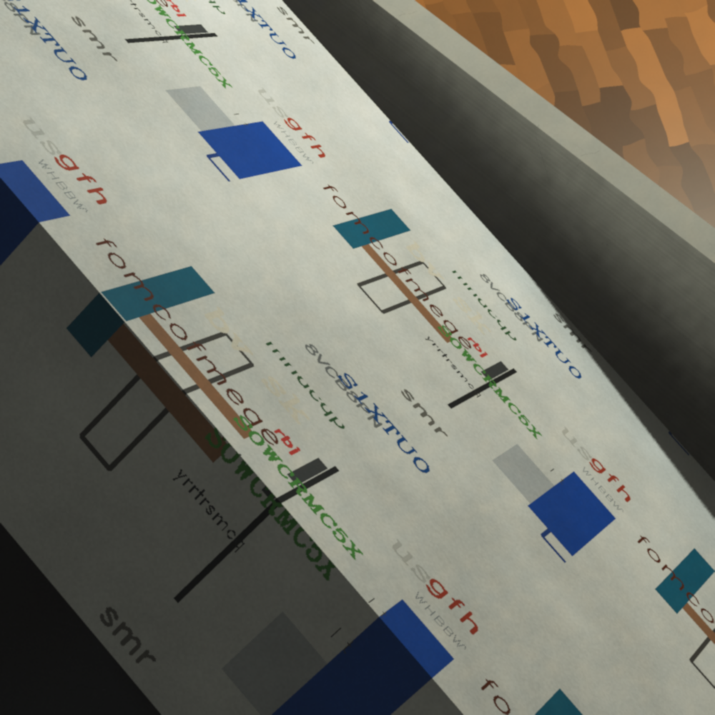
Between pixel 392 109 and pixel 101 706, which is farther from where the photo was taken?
pixel 392 109

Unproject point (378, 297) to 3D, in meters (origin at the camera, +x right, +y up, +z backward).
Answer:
(0.005, 0.015, -0.530)

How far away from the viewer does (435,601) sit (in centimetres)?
44.1

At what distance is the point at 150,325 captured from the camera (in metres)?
0.437

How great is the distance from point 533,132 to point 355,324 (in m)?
0.137

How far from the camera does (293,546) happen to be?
1.394 ft

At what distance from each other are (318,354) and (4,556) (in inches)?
7.52

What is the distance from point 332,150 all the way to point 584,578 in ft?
0.468

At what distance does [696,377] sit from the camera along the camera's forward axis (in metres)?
0.632

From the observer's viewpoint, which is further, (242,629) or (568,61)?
(568,61)

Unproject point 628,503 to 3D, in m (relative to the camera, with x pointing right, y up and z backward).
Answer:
(0.068, -0.037, -0.551)

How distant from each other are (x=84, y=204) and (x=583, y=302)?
0.239 m

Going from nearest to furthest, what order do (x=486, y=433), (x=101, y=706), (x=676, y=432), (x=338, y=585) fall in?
(x=338, y=585)
(x=486, y=433)
(x=101, y=706)
(x=676, y=432)

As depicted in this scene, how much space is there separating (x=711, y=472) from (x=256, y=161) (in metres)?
0.197

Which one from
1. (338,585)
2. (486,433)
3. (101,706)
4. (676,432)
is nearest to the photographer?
(338,585)

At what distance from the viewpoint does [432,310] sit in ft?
1.797

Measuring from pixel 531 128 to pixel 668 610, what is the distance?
6.41 inches

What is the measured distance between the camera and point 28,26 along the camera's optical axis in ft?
1.625

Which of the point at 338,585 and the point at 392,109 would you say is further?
the point at 392,109

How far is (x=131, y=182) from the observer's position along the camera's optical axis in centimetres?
47.7

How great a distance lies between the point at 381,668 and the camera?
1.385 feet

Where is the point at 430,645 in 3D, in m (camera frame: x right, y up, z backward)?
(0.014, -0.056, -0.427)

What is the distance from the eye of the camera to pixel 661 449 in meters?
0.595
